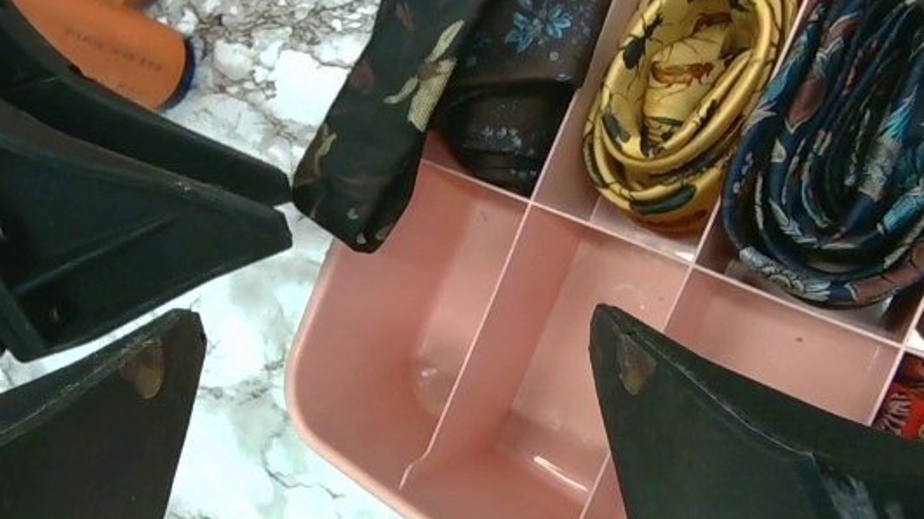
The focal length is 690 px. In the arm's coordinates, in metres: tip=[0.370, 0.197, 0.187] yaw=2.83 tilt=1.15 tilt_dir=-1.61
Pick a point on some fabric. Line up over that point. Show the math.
Fabric: at (846, 202)
Going straight down, the gripper lands at: (605, 343)
Offset right in the picture ≈ 0.091 m
Offset up in the picture ≈ 0.037 m
Picture right, in the arm's axes = (cos(yaw), sin(yaw)) = (cos(2.83), sin(2.83)) = (-0.952, 0.307)
Picture up, in the arm's axes = (-sin(yaw), cos(yaw)) = (-0.307, -0.952)
Move = offset right × picture right + offset up × picture up = 0.091 × (-0.952, 0.307) + 0.037 × (-0.307, -0.952) = (-0.098, -0.007) m
New position = tip + move = (0.370, 0.197) + (-0.098, -0.007) = (0.272, 0.190) m
Distance to move = √((-0.098)² + (-0.007)²) = 0.098 m
Lined up before moving (within 0.02 m)? 0.098 ≥ 0.02, so no
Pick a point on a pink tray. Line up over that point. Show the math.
Pink tray: at (491, 377)
Going straight down, the gripper lands at: (605, 343)
Offset right in the picture ≈ -0.037 m
Offset up in the picture ≈ -0.013 m
Picture right, in the arm's axes = (cos(yaw), sin(yaw)) = (cos(2.83), sin(2.83)) = (-0.952, 0.307)
Picture up, in the arm's axes = (-sin(yaw), cos(yaw)) = (-0.307, -0.952)
Move = offset right × picture right + offset up × picture up = -0.037 × (-0.952, 0.307) + (-0.013) × (-0.307, -0.952) = (0.039, 0.001) m
New position = tip + move = (0.370, 0.197) + (0.039, 0.001) = (0.409, 0.198) m
Distance to move = √(0.039² + 0.001²) = 0.039 m
Lined up before moving (within 0.02 m)? 0.039 ≥ 0.02, so no
